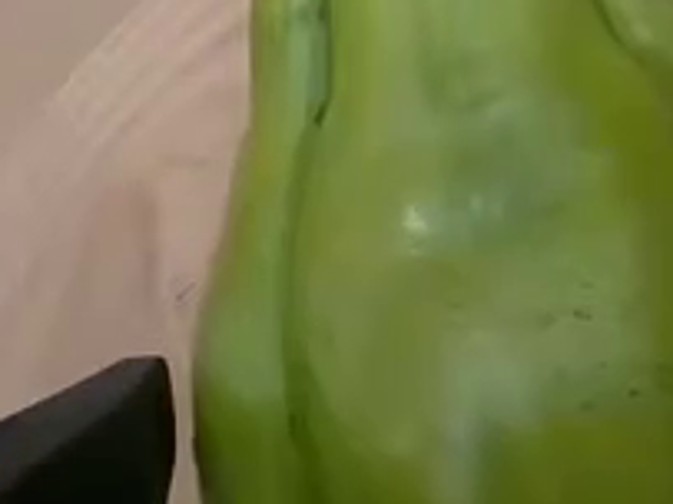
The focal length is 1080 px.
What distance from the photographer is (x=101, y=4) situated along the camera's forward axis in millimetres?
163

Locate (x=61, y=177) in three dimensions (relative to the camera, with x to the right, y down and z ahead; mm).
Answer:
(-40, -11, 163)

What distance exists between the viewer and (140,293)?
15.9cm

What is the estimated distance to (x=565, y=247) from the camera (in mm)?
89

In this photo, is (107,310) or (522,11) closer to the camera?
(522,11)

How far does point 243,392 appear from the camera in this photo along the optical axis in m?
0.10

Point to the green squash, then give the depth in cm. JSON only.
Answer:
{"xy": [525, 326], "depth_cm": 8.8}

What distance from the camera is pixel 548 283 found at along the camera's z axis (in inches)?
3.48

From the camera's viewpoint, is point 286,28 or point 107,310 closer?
point 286,28

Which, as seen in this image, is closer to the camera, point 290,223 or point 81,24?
point 290,223

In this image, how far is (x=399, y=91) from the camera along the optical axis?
0.330ft

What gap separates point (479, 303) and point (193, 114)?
8.0 centimetres

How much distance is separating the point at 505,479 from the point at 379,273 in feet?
0.07

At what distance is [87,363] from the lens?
160 millimetres

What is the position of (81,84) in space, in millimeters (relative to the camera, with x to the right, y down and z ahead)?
(-37, -25, 164)

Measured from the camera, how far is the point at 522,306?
0.09 meters

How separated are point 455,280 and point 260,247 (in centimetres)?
2.3

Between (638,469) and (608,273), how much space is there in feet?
0.05
